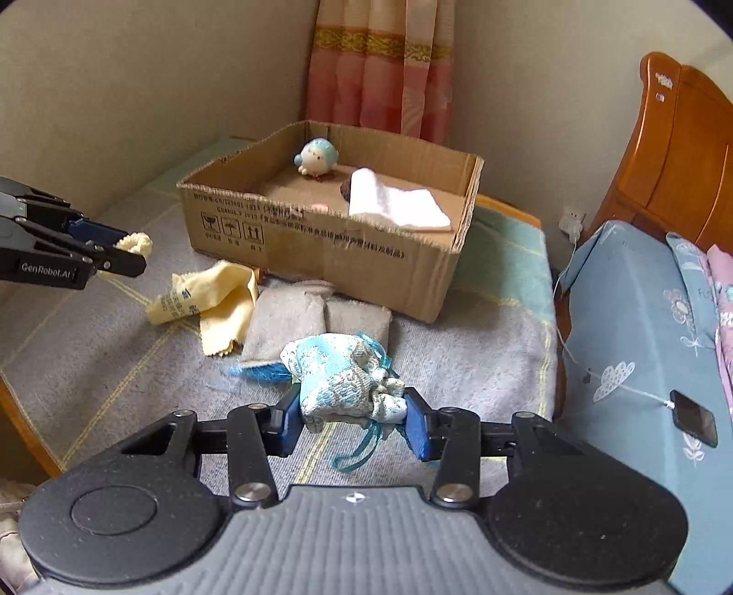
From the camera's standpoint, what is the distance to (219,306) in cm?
26.2

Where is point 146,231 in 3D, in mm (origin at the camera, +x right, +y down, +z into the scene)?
(-257, -81, 335)

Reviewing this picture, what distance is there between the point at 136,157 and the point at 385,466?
516 mm

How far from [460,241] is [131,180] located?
46.7 cm

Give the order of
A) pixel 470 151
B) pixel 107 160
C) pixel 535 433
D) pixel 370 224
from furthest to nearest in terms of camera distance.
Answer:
pixel 470 151 > pixel 107 160 > pixel 370 224 > pixel 535 433

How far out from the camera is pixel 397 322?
0.919 ft

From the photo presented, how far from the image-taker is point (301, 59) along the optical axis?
0.672m

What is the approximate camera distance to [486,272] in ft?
1.120

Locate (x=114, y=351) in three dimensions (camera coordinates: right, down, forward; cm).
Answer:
(-20.7, 4.2, 22.3)

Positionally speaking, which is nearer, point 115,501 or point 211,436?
point 115,501

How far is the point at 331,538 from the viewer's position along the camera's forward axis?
4.4cm

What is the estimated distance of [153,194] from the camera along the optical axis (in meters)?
0.394

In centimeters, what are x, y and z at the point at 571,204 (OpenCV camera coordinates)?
(75.1, -34.9, 105.3)

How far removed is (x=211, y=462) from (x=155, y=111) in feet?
1.624

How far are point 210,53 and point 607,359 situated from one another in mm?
987

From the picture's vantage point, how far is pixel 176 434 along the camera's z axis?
0.072 meters

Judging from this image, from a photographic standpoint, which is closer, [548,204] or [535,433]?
[535,433]

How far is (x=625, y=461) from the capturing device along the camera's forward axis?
40.0cm

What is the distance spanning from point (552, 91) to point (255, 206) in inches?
42.80

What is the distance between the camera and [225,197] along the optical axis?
0.256m

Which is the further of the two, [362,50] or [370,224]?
[362,50]

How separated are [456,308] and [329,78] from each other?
27.64 inches

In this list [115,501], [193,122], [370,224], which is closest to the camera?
[115,501]
